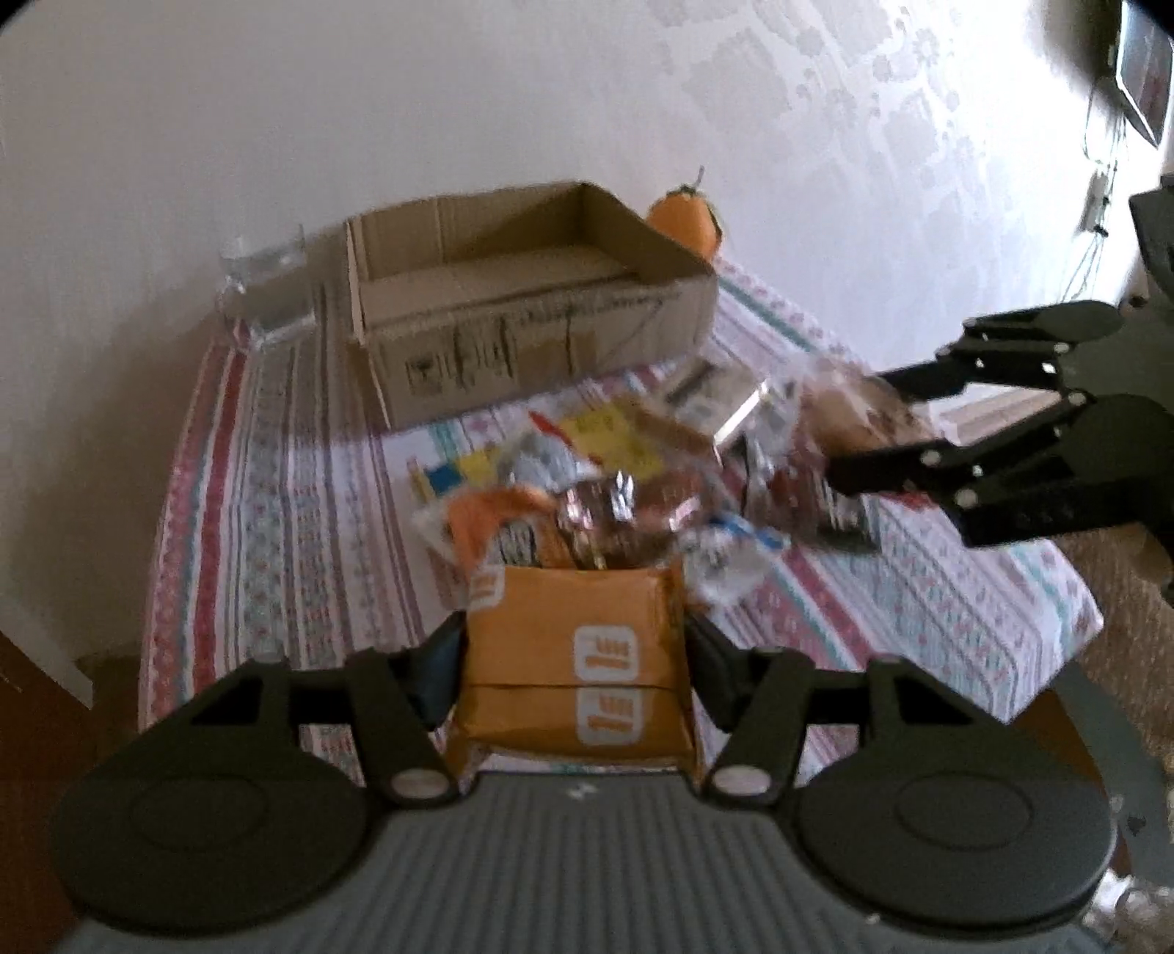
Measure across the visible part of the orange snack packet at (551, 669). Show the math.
Actual size ≈ 5.5 cm
Edges: (463, 669), (686, 669)
Size in the image = 686 − 463 = 223 px
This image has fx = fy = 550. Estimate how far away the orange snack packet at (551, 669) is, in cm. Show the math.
Distance = focal length × actual size ÷ size in the image = 550 × 5.5 ÷ 223 = 13.6 cm
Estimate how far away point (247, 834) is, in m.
0.043
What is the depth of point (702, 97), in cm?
48.6
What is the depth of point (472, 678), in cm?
12.4
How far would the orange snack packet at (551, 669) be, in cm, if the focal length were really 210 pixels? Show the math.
Distance = focal length × actual size ÷ size in the image = 210 × 5.5 ÷ 223 = 5.2 cm
